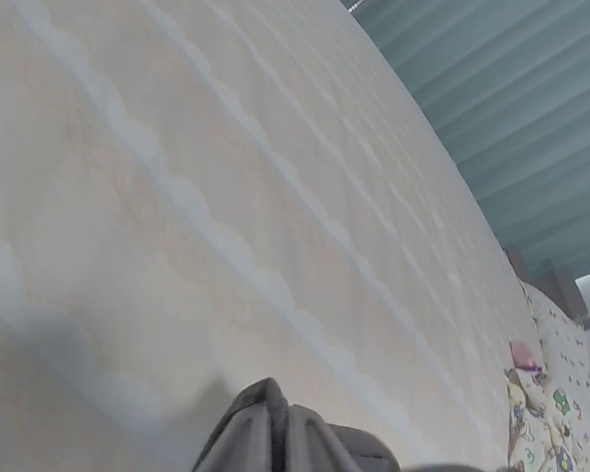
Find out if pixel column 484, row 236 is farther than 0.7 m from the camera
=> yes
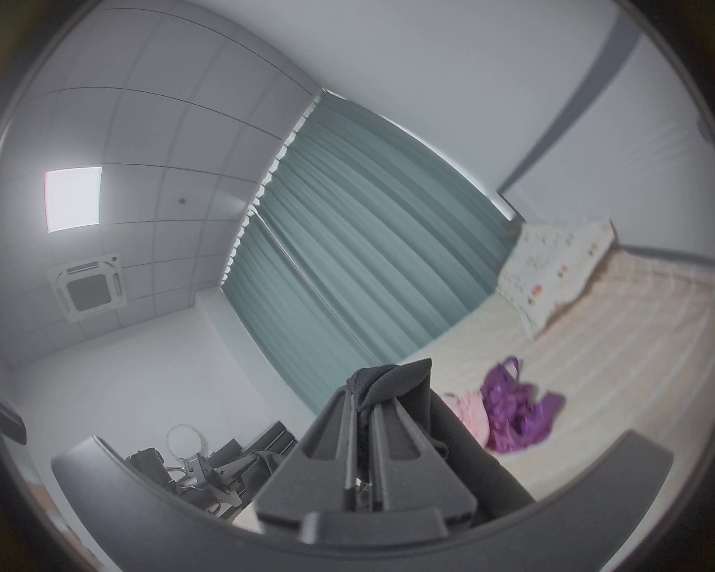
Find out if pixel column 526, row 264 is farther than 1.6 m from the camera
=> no
